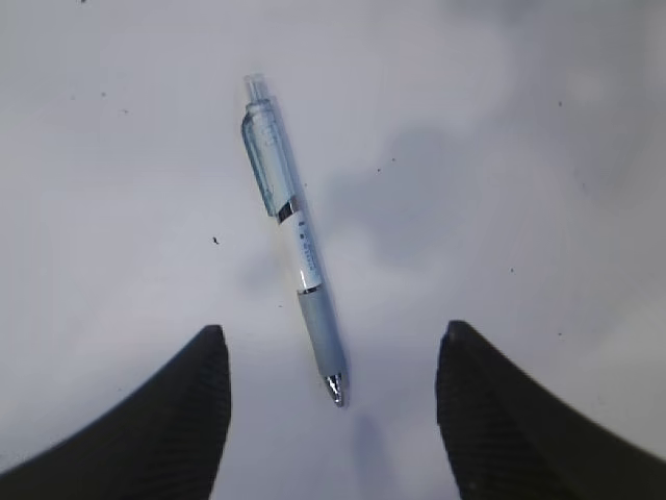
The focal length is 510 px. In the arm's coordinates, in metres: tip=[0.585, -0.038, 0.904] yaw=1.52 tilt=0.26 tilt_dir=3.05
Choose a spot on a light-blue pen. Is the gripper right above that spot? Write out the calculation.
Light-blue pen: pixel (291, 225)
Where the gripper would land: (322, 245)
Offset right in the picture: about -0.014 m
Offset up in the picture: about 0.010 m
Picture right, in the arm's axes = (cos(yaw), sin(yaw)) = (cos(1.52), sin(1.52)) = (0.051, 0.999)
Picture up, in the arm's axes = (-sin(yaw), cos(yaw)) = (-0.999, 0.051)
Move = offset right * picture right + offset up * picture up = -0.014 * (0.051, 0.999) + 0.010 * (-0.999, 0.051) = (-0.011, -0.013) m
Goal = tip + move = (0.585, -0.038) + (-0.011, -0.013) = (0.574, -0.051) m
Length of the move = sqrt((-0.011)^2 + (-0.013)^2) = 0.017 m
Lined up (within 0.02 m)? 0.017 < 0.02, so yes
